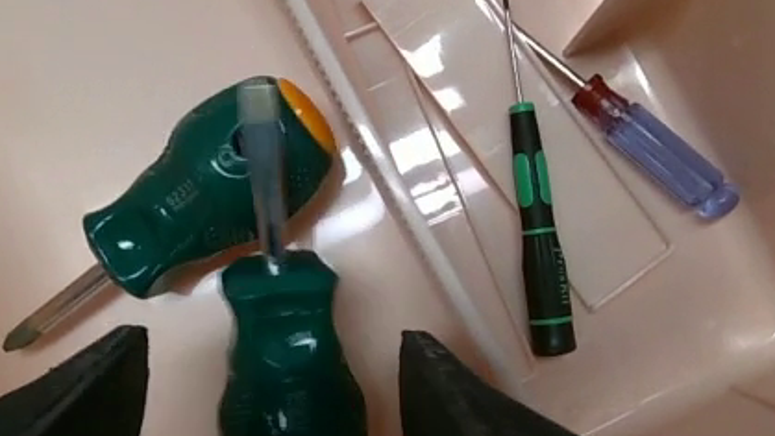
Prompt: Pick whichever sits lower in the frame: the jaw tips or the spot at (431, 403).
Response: The spot at (431, 403).

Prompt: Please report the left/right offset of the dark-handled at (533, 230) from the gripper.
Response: Right by 4 in.

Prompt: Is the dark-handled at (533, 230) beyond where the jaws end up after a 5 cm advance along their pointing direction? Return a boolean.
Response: True

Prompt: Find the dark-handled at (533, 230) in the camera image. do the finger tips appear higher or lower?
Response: Lower.

